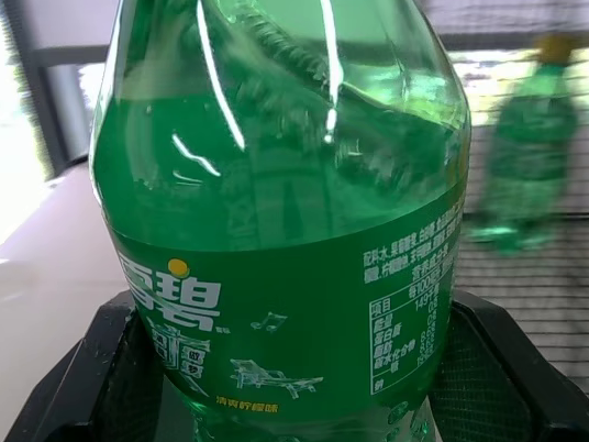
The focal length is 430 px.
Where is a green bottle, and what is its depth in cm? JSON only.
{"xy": [286, 356], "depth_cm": 6.1}
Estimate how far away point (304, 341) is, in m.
0.060
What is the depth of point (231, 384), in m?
0.065
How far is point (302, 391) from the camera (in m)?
0.065
